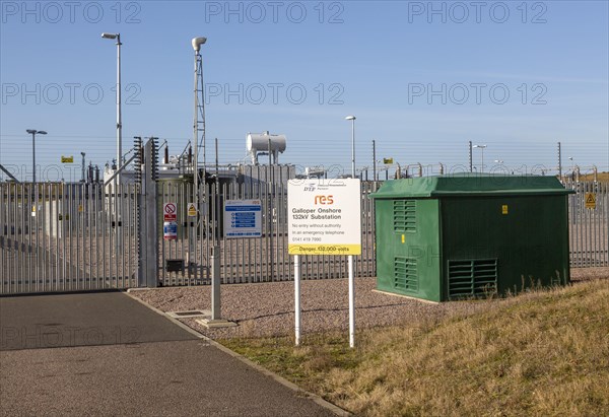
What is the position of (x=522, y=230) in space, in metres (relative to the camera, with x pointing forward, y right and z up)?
(15.30, 3.97, -0.41)

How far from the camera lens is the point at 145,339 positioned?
1124cm

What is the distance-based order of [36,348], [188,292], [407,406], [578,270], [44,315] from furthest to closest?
1. [578,270]
2. [188,292]
3. [44,315]
4. [36,348]
5. [407,406]

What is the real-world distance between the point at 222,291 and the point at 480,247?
17.6 feet

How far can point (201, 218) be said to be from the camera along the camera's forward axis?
738 inches

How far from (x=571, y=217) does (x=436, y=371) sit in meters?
16.2

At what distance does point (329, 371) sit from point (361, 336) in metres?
2.12

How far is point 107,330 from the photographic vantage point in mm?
12117

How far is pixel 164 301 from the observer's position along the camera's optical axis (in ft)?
51.0

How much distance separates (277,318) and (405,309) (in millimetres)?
2171

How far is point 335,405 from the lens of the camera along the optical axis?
24.9 feet

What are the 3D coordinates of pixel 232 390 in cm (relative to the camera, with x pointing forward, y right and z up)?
(815, -69, -176)

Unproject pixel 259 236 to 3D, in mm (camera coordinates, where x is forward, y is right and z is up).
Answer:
(18219, -981, -617)

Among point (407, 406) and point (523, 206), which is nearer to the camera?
point (407, 406)

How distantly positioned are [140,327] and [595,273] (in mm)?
11314

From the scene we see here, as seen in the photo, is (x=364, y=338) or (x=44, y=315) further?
(x=44, y=315)

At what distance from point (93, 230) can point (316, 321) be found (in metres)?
6.97

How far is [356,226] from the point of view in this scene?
10594mm

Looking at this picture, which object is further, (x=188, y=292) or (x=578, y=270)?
(x=578, y=270)

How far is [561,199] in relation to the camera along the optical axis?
1576cm

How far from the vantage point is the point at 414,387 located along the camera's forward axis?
7.82 meters

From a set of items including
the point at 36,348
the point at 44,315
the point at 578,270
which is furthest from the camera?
the point at 578,270

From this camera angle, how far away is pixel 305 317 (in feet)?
43.4
